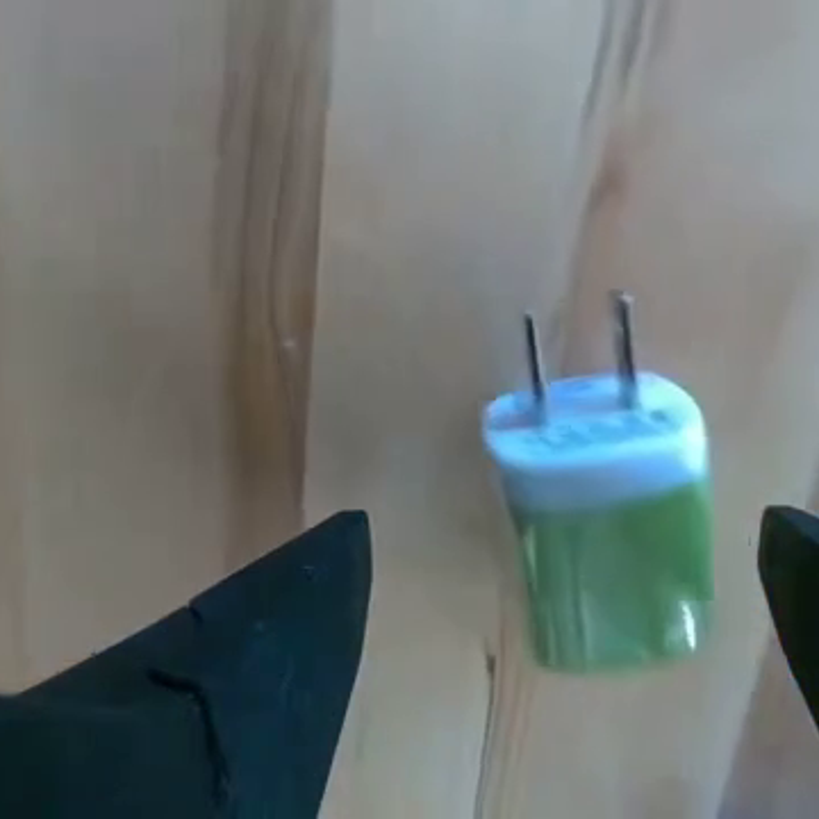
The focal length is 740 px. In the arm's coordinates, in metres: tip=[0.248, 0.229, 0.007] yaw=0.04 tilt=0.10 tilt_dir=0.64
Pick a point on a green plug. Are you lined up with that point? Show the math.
Green plug: pixel (599, 522)
Spot straight below the gripper: (581, 536)
Offset right in the picture ≈ 0.000 m
Offset up in the picture ≈ 0.008 m
Picture right, in the arm's axes = (cos(yaw), sin(yaw)) = (cos(0.04), sin(0.04)) = (0.999, 0.040)
Picture up, in the arm's axes = (-sin(yaw), cos(yaw)) = (-0.040, 0.999)
Move = offset right × picture right + offset up × picture up = 0.000 × (0.999, 0.040) + 0.008 × (-0.040, 0.999) = (0.000, 0.008) m
New position = tip + move = (0.248, 0.229) + (0.000, 0.008) = (0.248, 0.237) m
Length of the move = √(0.000² + 0.008²) = 0.008 m
Lined up (within 0.02 m)? 0.008 < 0.02, so yes
